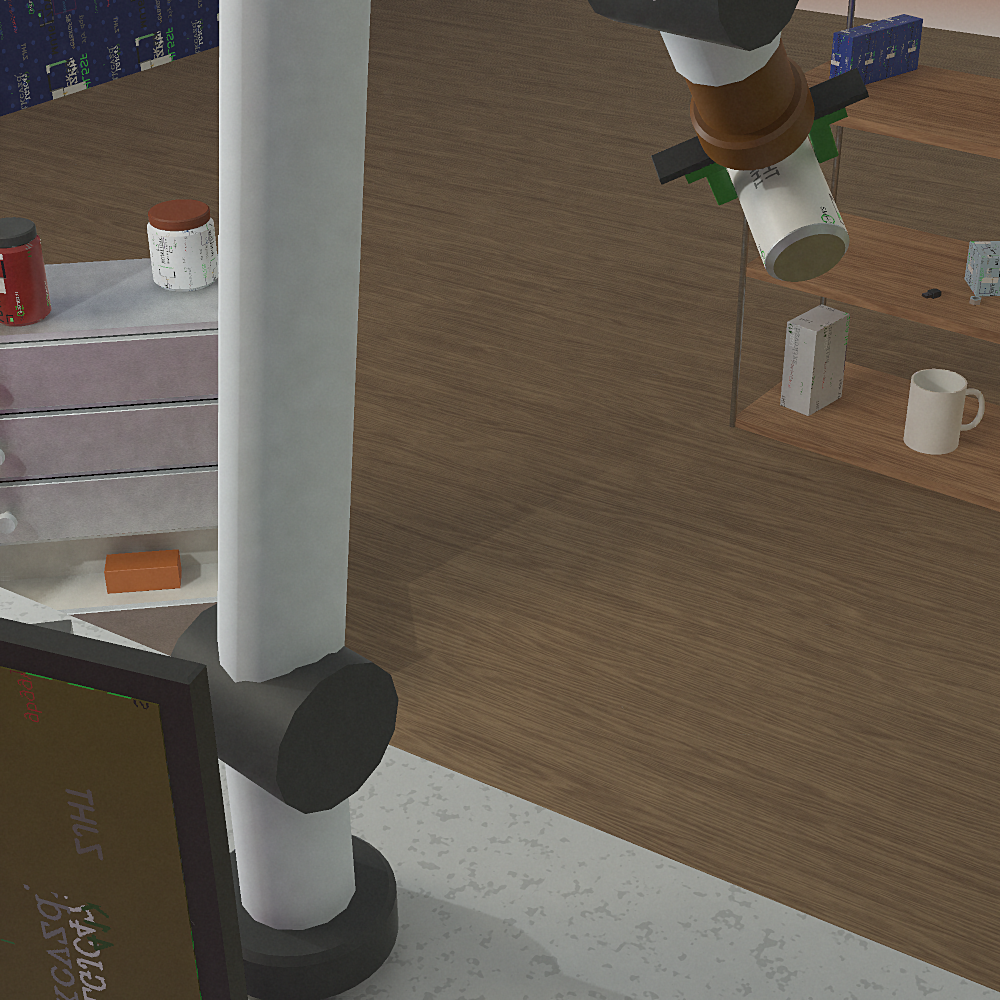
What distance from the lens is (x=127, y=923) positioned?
0.44 meters

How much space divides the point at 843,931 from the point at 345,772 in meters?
0.31

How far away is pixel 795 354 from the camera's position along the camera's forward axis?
286.2 centimetres

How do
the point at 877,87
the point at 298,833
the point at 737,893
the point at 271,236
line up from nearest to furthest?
1. the point at 271,236
2. the point at 298,833
3. the point at 737,893
4. the point at 877,87

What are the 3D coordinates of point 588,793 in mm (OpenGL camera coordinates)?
(110, -365, -2085)

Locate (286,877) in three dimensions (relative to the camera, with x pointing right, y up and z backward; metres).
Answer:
(-0.113, -0.200, -0.887)

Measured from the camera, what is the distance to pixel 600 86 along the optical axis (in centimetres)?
457.1

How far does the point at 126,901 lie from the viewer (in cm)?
43.2

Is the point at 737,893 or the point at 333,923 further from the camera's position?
the point at 737,893

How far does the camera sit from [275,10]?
2.251 ft

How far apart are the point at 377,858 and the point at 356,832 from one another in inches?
2.84

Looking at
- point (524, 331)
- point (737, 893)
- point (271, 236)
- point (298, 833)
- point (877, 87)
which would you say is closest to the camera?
point (271, 236)

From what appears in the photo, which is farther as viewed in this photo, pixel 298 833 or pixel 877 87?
pixel 877 87

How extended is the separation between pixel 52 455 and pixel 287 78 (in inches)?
60.72

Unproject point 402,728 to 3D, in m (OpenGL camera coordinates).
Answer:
(-0.128, -0.300, -2.199)

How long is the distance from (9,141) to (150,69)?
25.89 inches

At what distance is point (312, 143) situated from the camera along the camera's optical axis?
2.336 feet

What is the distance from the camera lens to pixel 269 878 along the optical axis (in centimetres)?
88.9

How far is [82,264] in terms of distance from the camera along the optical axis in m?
2.27

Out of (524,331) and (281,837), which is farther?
(524,331)

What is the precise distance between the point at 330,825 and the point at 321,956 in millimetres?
72

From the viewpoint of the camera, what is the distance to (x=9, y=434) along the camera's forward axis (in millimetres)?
2133

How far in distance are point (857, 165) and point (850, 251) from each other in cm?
130.6
